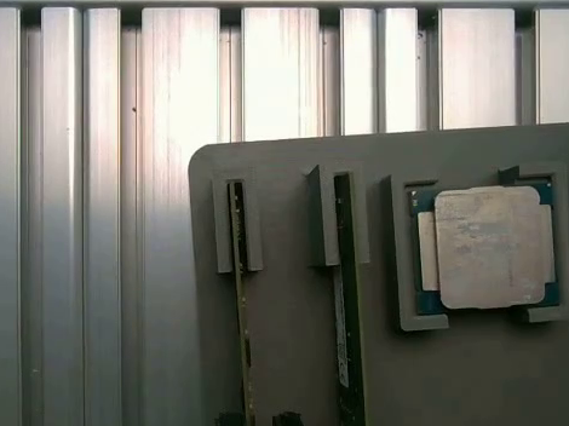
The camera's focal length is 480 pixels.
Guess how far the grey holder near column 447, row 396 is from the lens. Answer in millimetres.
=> About 182mm
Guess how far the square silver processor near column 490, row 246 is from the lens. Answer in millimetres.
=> About 169mm
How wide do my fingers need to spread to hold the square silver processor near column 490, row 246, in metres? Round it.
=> About 0.05m
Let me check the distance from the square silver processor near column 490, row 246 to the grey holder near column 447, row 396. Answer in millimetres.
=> About 60mm
